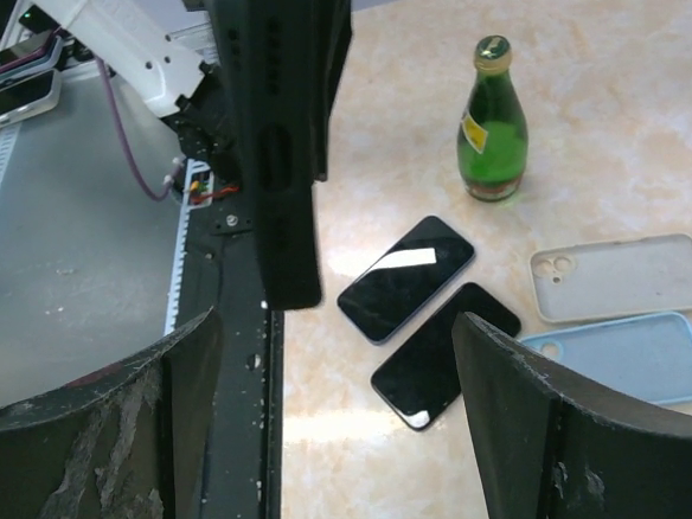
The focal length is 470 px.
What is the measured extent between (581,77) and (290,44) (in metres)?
0.574

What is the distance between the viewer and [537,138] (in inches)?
20.59

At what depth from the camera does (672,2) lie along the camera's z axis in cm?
54.9

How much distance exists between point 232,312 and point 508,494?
0.464m

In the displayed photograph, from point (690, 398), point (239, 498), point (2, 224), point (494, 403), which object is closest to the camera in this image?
point (494, 403)

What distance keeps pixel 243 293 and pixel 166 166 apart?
247 mm

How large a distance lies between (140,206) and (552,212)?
52.2 cm

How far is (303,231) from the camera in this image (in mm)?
89

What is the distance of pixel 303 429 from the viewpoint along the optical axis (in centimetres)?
45.9

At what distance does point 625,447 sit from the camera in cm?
5.6

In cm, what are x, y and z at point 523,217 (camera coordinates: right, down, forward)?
(18.7, -4.4, 48.8)

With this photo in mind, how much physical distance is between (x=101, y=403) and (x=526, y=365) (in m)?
0.083

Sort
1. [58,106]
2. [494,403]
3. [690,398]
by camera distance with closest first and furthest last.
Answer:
1. [494,403]
2. [690,398]
3. [58,106]

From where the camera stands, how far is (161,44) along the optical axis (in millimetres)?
448

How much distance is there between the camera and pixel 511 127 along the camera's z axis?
1.335 feet

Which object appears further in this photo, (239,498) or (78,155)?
(78,155)

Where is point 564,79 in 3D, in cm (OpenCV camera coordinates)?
(26.0, -21.3, 54.6)

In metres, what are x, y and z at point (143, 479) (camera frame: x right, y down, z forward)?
(-0.040, 0.043, 0.091)

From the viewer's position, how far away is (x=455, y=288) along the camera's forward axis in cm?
47.5

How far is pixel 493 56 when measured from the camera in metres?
0.348

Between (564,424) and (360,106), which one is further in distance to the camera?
(360,106)

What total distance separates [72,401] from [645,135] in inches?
22.50
